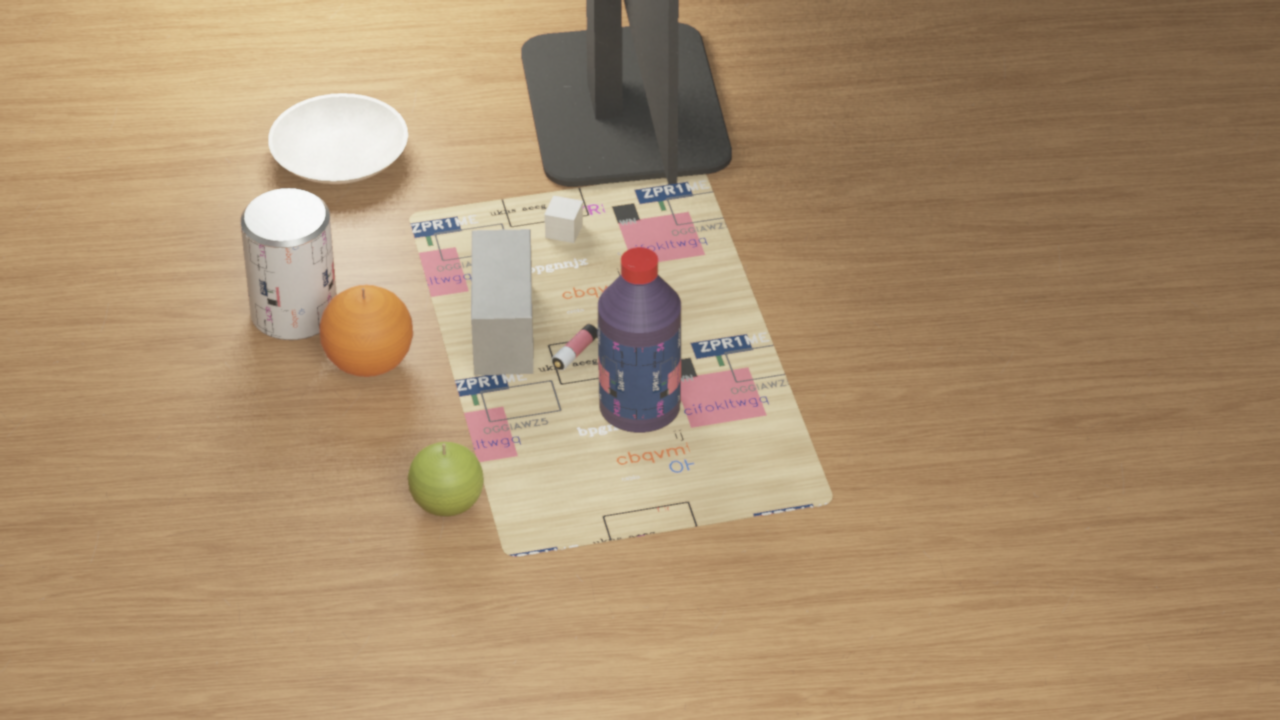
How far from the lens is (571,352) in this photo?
107.11 inches

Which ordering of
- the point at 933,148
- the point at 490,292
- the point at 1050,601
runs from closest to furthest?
1. the point at 1050,601
2. the point at 490,292
3. the point at 933,148

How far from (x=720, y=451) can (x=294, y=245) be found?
0.387m

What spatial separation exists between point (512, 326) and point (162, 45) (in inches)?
22.55

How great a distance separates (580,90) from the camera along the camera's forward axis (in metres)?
2.989

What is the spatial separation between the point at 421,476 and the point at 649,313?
0.221m

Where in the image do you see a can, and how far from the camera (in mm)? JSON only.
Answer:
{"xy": [288, 262], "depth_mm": 2689}

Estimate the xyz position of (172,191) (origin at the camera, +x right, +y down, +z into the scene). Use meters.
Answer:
(-0.414, -0.149, 2.899)

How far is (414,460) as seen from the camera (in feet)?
8.464

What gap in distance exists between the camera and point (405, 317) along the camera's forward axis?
2692 mm

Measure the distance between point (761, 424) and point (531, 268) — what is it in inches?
9.45

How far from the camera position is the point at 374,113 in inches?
116.31

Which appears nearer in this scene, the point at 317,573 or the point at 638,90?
the point at 317,573

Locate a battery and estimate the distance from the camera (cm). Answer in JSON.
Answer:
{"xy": [574, 347], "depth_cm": 272.4}

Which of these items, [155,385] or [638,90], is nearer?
[155,385]

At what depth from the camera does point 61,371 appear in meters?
2.724

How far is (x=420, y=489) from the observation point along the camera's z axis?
8.421 ft

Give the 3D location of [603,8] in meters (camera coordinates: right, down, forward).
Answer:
(-0.032, -0.309, 2.876)

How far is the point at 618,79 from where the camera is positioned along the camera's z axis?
293.1 centimetres
